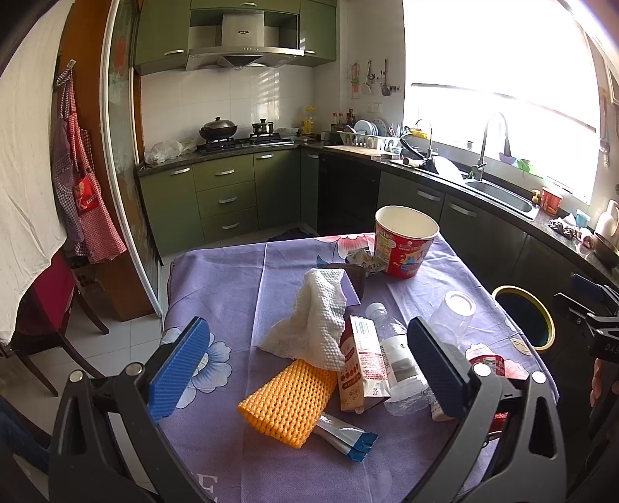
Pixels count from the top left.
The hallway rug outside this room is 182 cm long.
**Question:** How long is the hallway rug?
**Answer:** The hallway rug is 182 cm long.

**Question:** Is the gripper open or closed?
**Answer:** It is open

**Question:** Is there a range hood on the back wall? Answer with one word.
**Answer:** Yes

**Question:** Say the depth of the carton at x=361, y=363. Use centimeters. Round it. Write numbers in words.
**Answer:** Twenty-four centimetres.

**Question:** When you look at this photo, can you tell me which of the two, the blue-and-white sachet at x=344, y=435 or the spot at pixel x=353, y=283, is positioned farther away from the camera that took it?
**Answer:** The spot at pixel x=353, y=283.

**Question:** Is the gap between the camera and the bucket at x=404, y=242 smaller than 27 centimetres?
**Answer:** No.

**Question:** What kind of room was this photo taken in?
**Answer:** A kitchen

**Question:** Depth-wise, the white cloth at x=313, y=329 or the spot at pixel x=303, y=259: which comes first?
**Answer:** The white cloth at x=313, y=329.

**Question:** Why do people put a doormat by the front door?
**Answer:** To wipe dirt off shoes

